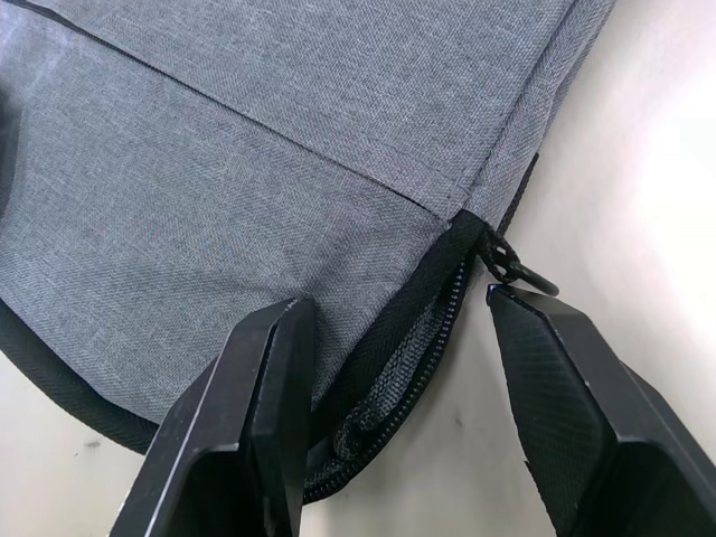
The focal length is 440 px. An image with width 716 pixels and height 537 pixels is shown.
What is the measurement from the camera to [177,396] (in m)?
0.099

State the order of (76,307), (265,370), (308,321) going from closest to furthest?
(265,370) < (308,321) < (76,307)

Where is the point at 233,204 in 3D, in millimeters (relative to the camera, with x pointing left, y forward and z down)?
(28, 102, -14)

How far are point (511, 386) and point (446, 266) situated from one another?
2.7 cm

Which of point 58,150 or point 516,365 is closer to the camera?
point 516,365

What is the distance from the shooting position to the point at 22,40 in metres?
0.128

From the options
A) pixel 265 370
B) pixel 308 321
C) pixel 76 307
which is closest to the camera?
pixel 265 370

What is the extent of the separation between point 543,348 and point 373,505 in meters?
0.061

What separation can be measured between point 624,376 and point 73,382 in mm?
119

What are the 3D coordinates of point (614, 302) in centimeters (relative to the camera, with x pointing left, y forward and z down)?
(-5.8, 9.9, 0.8)

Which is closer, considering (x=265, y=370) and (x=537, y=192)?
(x=265, y=370)

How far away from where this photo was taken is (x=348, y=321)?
9.4 cm

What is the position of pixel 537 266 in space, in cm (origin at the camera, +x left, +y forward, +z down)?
(-4.3, 10.5, 0.0)

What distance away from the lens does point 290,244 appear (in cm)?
9.8

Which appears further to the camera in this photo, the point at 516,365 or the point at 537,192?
the point at 537,192

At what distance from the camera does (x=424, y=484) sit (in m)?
0.102

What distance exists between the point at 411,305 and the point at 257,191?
0.043 metres

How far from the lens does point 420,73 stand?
94 mm

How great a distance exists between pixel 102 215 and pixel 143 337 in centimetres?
3.3

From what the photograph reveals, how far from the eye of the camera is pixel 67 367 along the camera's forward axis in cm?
11.1

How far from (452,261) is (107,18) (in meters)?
0.114

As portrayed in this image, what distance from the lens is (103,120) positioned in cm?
11.5

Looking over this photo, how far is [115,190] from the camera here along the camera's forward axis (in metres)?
0.111
